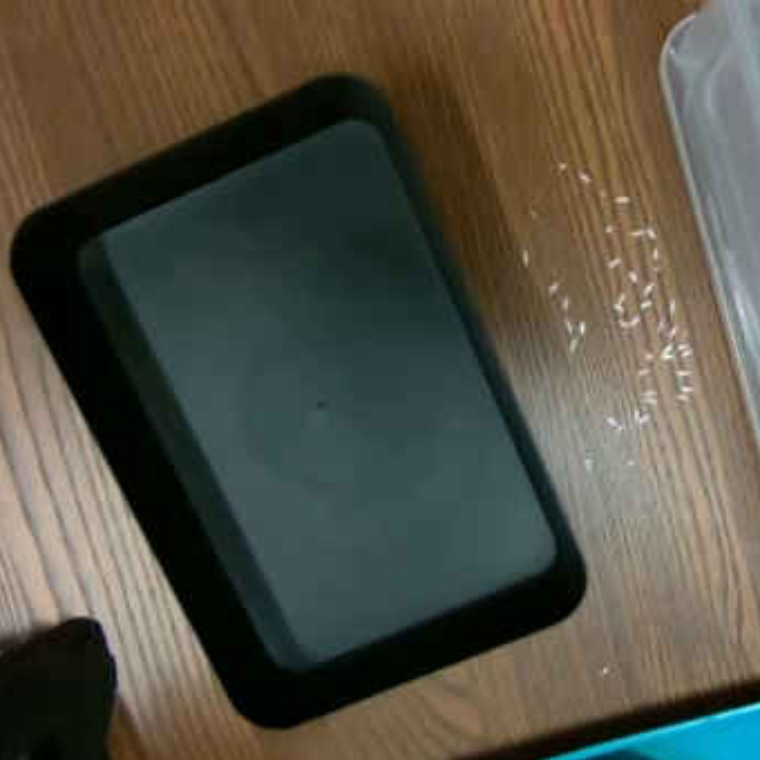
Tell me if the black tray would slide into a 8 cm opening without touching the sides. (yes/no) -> no
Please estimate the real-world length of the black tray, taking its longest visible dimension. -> 29 cm
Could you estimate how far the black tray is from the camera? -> 36 cm
